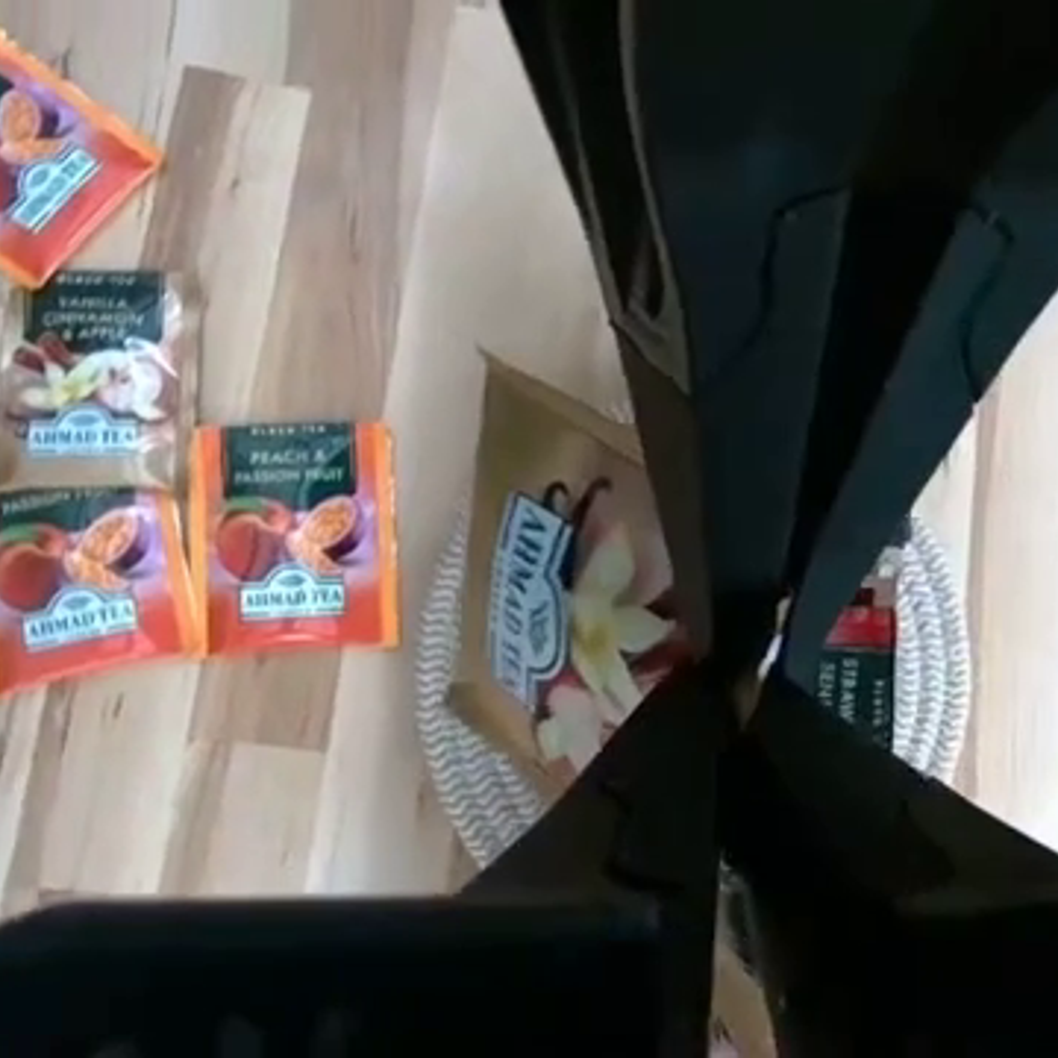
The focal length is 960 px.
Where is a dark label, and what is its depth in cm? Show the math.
Position in the image: (92, 307)
Endpoints: (24, 312), (163, 312)
Apparent span = 163 - 24 = 139 px
Real span ≈ 4.4 cm
Distance = focal length · real span / apparent span = 960 · 4.4 / 139 = 30.4 cm
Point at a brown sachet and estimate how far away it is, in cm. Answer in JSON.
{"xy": [92, 377], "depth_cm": 30.7}
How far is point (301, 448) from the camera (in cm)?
31.9
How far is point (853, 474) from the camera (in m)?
0.089
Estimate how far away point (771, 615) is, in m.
0.098
